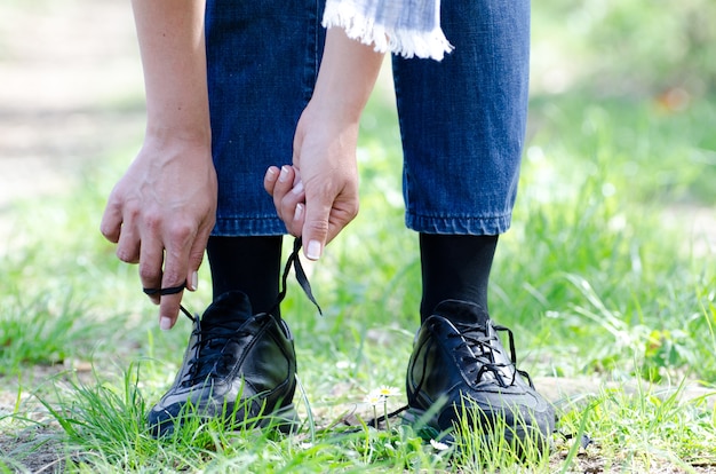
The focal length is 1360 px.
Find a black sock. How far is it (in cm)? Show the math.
Position in the image: (455, 269)
Opposite edges: (420, 305), (496, 236)
Size in the image = sqrt((496 - 420)^2 + (305 - 236)^2) = 103 px
True size ≈ 9.2 cm
Depth = focal length * true size / size in the image = 1360 * 9.2 / 103 = 121.5 cm
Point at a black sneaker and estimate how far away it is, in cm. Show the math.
Position in the image: (472, 378)
Opposite edges: (420, 330), (547, 445)
Size in the image = sqrt((547 - 420)^2 + (445 - 330)^2) = 171 px
True size ≈ 14.9 cm
Depth = focal length * true size / size in the image = 1360 * 14.9 / 171 = 118.5 cm
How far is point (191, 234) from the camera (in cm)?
116.2
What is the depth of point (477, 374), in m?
1.173
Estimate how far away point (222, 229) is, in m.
1.227
